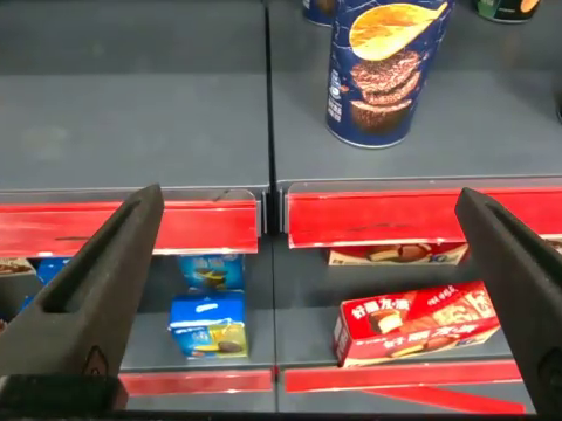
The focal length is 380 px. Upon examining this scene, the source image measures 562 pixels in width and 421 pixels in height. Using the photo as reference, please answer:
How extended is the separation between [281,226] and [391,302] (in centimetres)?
31.7

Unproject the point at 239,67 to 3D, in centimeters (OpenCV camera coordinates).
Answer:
(-3.9, -13.4, 35.6)

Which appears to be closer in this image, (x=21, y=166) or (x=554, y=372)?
(x=554, y=372)

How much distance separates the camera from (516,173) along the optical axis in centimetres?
27.6

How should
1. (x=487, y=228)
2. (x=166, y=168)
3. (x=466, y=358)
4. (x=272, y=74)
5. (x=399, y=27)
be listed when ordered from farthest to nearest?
1. (x=466, y=358)
2. (x=272, y=74)
3. (x=166, y=168)
4. (x=399, y=27)
5. (x=487, y=228)

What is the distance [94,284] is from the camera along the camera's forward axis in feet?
0.278

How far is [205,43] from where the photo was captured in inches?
14.95

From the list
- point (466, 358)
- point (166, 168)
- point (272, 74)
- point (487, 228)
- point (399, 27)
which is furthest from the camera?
point (466, 358)

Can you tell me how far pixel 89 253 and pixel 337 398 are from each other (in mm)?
697

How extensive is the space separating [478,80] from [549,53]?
9.8 centimetres

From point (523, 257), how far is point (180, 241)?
0.224 m

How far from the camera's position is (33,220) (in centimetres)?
26.3

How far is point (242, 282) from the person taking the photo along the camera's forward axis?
2.019ft

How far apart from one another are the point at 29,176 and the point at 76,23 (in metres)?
0.218

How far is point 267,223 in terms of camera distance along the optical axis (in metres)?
0.286

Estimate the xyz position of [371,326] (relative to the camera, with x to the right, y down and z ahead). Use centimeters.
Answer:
(12.2, 15.7, 51.1)

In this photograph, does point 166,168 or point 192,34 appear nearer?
point 166,168

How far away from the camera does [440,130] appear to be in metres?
0.303

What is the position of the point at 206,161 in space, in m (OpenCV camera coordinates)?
(-0.055, -0.036, 0.283)

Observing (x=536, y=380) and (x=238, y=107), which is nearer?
(x=536, y=380)

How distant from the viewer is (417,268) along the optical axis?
0.673 meters

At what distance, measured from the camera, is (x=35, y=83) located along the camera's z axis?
1.119 feet

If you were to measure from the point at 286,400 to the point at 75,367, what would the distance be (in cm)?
68.7
